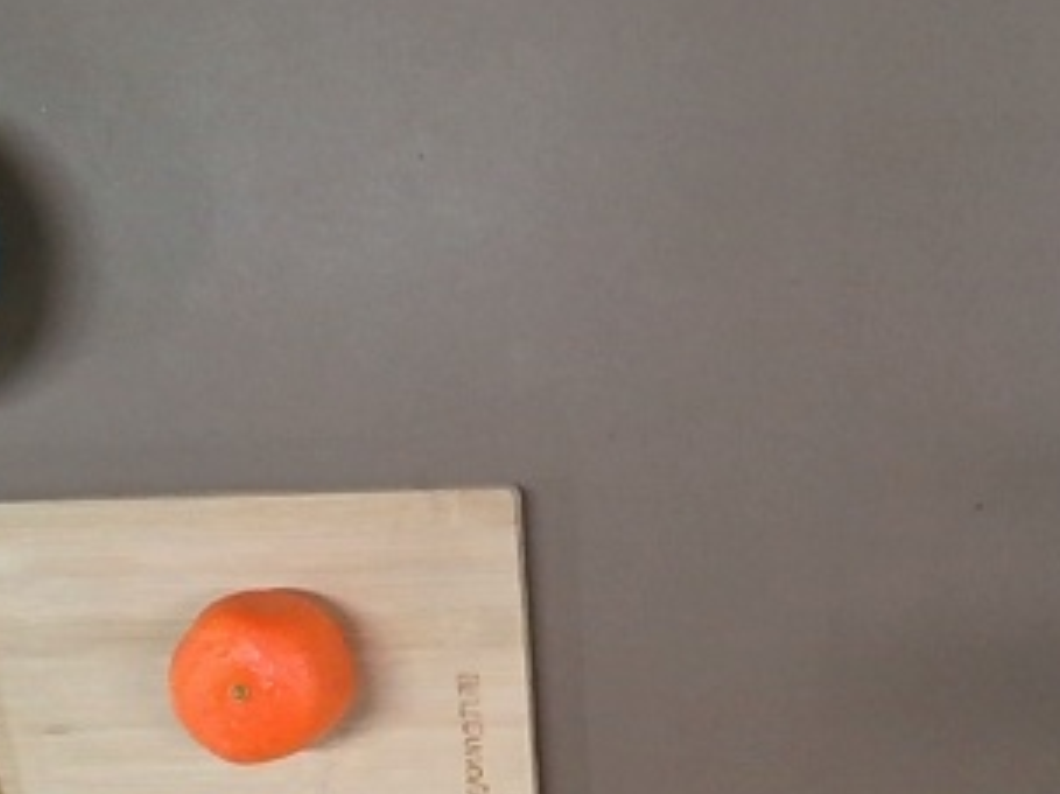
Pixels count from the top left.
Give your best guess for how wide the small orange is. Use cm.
Close to 7.6 cm.
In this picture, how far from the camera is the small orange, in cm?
Somewhere near 55.8 cm.
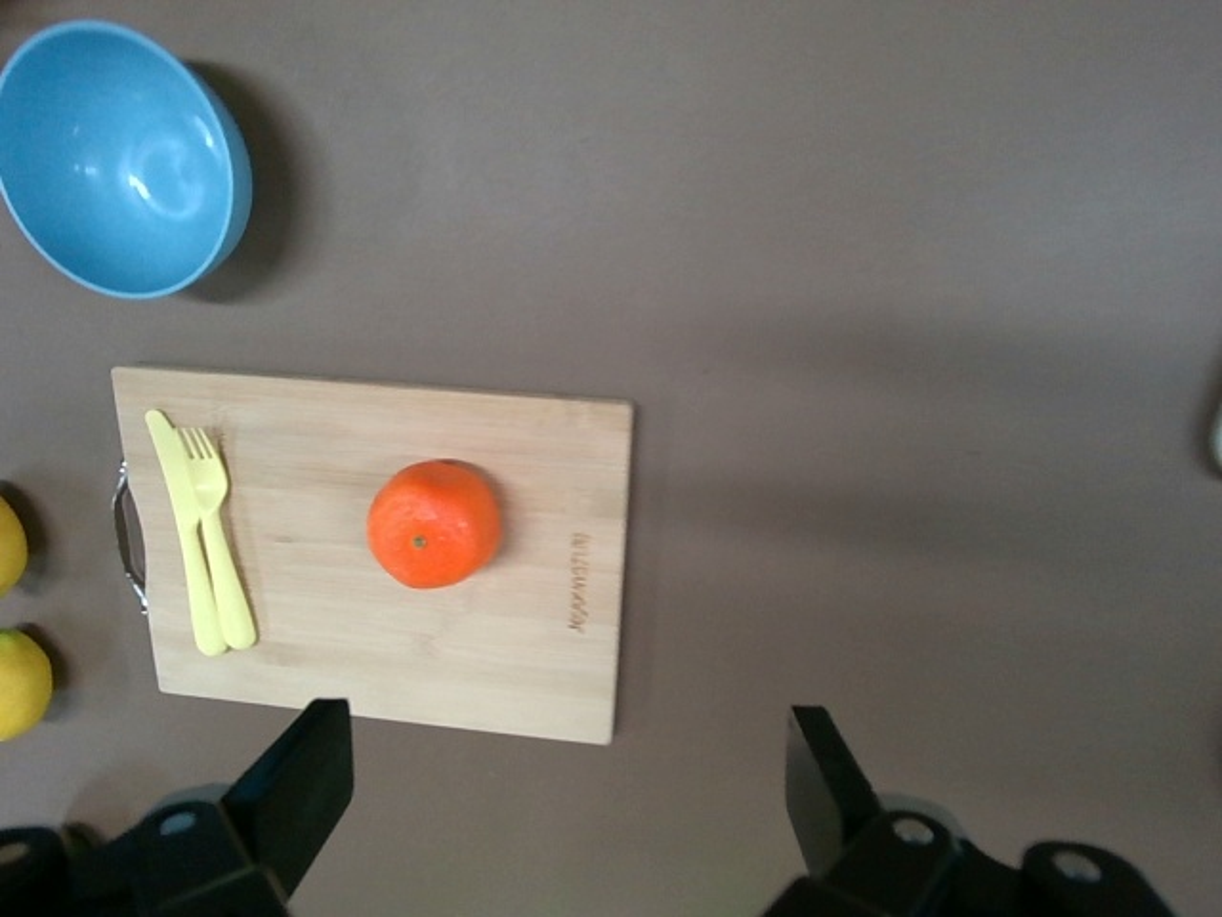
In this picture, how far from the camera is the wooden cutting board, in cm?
Somewhere near 49.5 cm.
